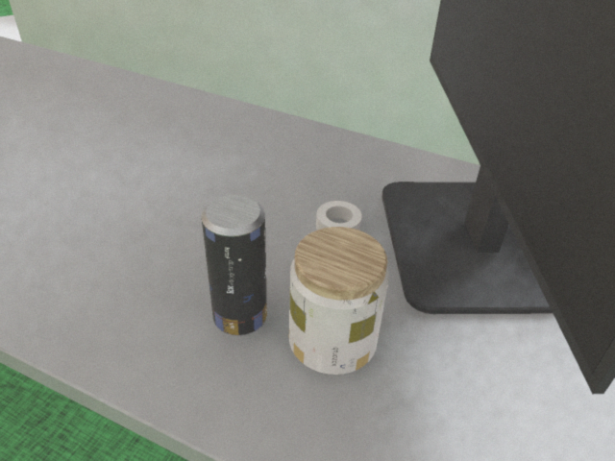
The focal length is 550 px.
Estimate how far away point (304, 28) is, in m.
1.106
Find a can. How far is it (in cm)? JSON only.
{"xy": [236, 263], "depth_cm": 46.4}
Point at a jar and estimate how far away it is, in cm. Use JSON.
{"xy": [336, 299], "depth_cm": 43.5}
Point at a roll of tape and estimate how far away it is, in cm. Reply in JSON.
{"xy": [340, 213], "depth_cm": 66.6}
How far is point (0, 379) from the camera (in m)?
1.401
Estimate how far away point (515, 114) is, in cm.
49.4
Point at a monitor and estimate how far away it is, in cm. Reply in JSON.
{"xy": [535, 167], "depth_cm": 45.5}
